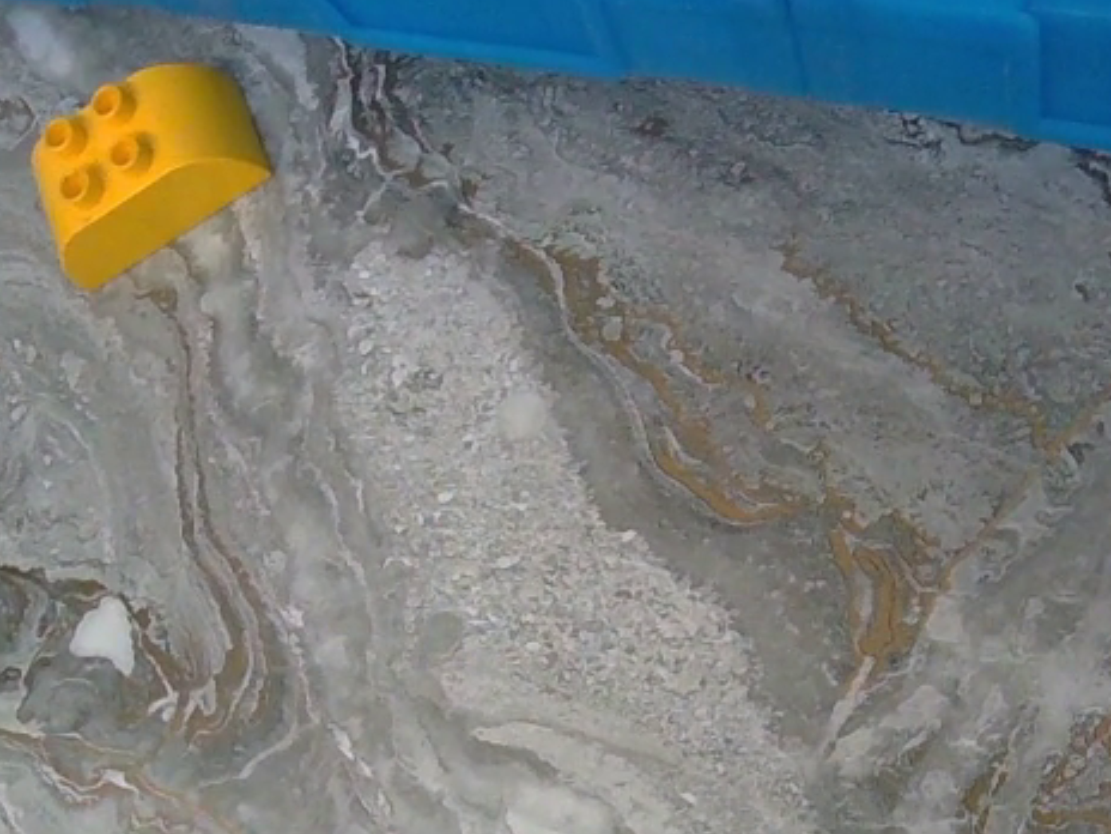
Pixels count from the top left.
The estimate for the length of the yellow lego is 2.3 inches.
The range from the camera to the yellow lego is 9.1 inches.
